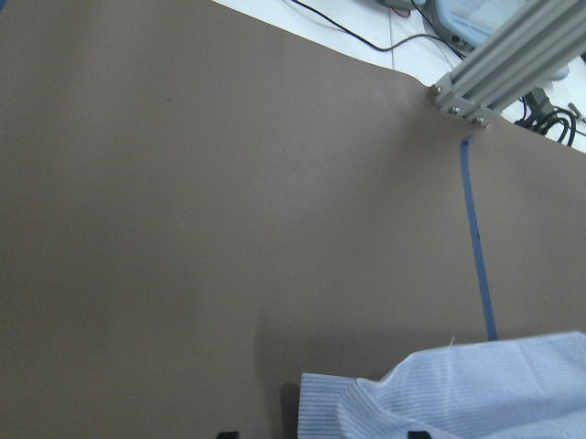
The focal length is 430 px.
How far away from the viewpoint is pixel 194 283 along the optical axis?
0.260m

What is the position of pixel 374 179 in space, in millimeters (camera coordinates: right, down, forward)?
(68, -35, 357)

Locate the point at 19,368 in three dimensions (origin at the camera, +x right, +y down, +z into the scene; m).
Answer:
(-0.134, 0.072, 0.208)

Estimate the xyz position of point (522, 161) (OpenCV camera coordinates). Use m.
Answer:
(0.247, -0.065, 0.459)

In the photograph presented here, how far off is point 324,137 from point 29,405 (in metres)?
0.266

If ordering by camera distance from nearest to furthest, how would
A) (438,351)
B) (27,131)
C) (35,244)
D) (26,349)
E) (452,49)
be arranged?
(26,349) < (35,244) < (27,131) < (438,351) < (452,49)

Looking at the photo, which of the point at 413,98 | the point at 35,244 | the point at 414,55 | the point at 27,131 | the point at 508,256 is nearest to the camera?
the point at 35,244

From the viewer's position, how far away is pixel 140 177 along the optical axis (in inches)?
10.76

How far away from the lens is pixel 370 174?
0.358m

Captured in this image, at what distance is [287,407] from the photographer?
0.830ft

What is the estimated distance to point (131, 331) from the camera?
9.24 inches

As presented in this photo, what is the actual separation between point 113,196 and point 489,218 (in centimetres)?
32.4

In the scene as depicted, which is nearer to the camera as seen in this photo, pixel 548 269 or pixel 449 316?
pixel 449 316

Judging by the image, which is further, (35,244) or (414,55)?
(414,55)

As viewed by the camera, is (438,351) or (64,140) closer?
(64,140)

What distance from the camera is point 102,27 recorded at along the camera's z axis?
305 mm

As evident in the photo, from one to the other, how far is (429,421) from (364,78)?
29.6 cm

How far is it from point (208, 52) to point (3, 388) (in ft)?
0.863

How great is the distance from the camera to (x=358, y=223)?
331 mm

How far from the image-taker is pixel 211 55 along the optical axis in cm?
33.8

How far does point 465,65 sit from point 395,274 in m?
0.217

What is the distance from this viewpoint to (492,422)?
29.4 cm

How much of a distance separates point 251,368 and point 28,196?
0.162 m
